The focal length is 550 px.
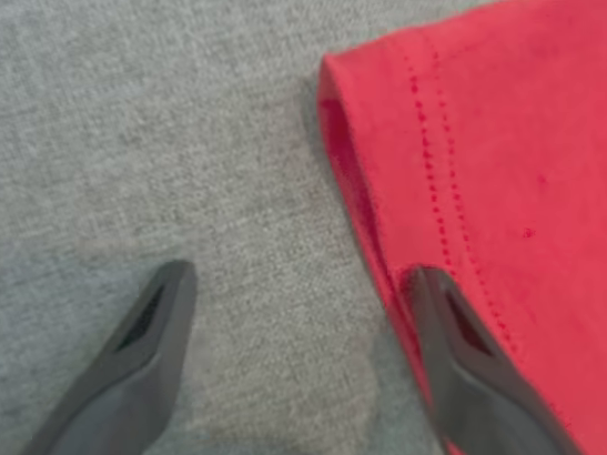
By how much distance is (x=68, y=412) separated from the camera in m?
0.069

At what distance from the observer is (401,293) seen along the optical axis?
0.327ft

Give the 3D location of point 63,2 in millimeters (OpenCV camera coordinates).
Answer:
(-41, -38, 91)

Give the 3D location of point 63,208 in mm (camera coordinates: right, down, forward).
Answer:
(-39, -3, 86)

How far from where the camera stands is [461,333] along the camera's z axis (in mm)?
87

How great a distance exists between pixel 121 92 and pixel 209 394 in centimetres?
5.4

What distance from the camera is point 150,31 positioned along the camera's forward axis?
0.095 meters

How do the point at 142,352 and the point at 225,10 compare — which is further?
the point at 225,10

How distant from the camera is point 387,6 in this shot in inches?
4.30

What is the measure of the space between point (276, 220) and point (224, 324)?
21mm

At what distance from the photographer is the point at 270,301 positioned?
9.5cm

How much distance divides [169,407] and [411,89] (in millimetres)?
66

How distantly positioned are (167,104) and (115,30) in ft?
0.050

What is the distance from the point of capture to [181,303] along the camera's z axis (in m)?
0.086

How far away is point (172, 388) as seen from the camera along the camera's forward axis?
0.272ft

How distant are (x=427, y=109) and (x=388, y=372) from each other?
0.048 meters

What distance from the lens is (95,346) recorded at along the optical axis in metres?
0.085

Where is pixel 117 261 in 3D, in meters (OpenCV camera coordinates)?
(-0.031, 0.006, 0.088)

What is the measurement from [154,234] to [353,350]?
0.041 metres

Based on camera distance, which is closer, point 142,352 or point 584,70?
point 142,352
